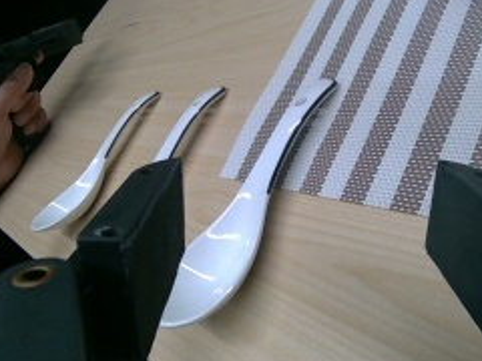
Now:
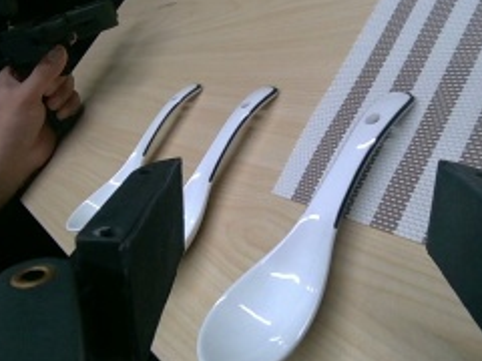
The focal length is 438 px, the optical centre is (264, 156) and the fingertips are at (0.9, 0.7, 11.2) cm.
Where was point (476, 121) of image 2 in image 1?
[384, 98]
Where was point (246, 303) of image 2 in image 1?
[192, 267]
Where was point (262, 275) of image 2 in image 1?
[205, 244]
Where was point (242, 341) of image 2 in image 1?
[189, 296]
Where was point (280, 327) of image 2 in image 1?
[221, 282]
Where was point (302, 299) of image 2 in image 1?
[240, 258]
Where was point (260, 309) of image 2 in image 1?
[205, 270]
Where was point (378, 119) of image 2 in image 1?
[305, 101]
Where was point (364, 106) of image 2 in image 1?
[297, 94]
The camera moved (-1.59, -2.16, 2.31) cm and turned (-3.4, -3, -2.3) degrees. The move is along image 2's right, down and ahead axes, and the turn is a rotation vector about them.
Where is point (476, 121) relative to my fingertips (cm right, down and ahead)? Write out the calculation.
Same point in image 1: (384, 98)
Lens distortion: small
Without the rotation = (384, 98) rotated by (3.4, 3, 2.3) degrees = (413, 76)
Shift in x = 413 - 476 = -63 px
Pixels from centre = 413 - 264 = 149 px
Depth = (focal length * move right - pixels from centre * move ahead) / shift = (438 * (-1.59) - 149 * 2.31) / (-63) = (-696.42 - 344.19) / (-63) = -1040.61 / (-63) = 16.5 cm
Right of the camera = (x - centre x) * depth / focal length = (476 - 264) * 16.5 / 438 = 8.0 cm
Down from the camera = (y - centre y) * depth / focal length = (121 - 156) * 16.5 / 438 = -1.3 cm
From the fingertips = (right, down, depth) - fingertips = (8.0, -1.3, 16.5) - (0.9, 0.7, 11.2) = (7.1, -2.0, 5.3) cm
Between the fingers? no
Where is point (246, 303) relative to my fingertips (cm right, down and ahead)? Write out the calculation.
Same point in image 1: (192, 267)
Lens distortion: small
Without the rotation = (192, 267) rotated by (3.4, 3, 2.3) degrees = (212, 237)
Shift in y = 237 - 303 = -66 px
Pixels from centre = 237 - 156 = 81 px
Depth = (focal length * move down - pixels from centre * move ahead) / shift = (438 * (-2.16) - 81 * 2.31) / (-66) = (-946.08 - 187.11) / (-66) = -1133.19 / (-66) = 17.2 cm
Right of the camera = (x - centre x) * depth / focal length = (246 - 264) * 17.2 / 438 = -0.7 cm
Down from the camera = (y - centre y) * depth / focal length = (303 - 156) * 17.2 / 438 = 5.8 cm
From the fingertips = (right, down, depth) - fingertips = (-0.7, 5.8, 17.2) - (0.9, 0.7, 11.2) = (-1.6, 5.1, 6.0) cm
Between the fingers? no
